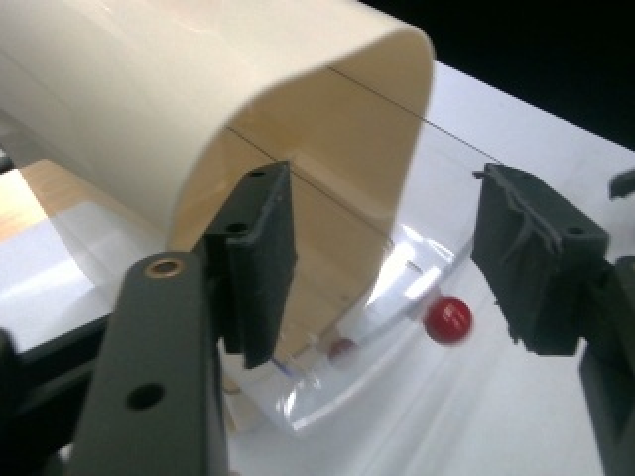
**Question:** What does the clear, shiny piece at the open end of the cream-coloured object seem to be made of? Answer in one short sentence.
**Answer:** It seems to be made of transparent plastic.

**Question:** Where along the depth axis is the cream shell located at (x=334, y=119), counting from the camera? Report lengths in meters. Round it. Leave out the unit.
**Answer:** 0.23

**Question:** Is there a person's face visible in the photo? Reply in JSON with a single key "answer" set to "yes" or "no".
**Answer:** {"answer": "no"}

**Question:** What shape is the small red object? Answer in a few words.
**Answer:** Round, like a ball

**Question:** Determine whether the spot at (x=50, y=94) is positioned farther from the camera than the spot at (x=391, y=235). Yes or no?
**Answer:** no

